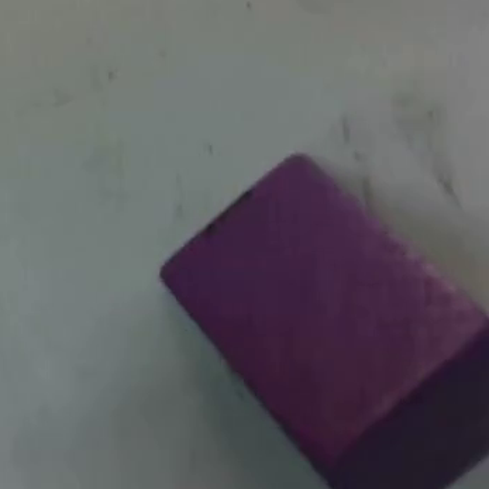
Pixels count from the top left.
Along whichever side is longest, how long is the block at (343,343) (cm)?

Around 6.1 centimeters

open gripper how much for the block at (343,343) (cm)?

Around 3.0 centimeters

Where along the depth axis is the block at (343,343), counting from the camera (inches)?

Around 4.8 inches

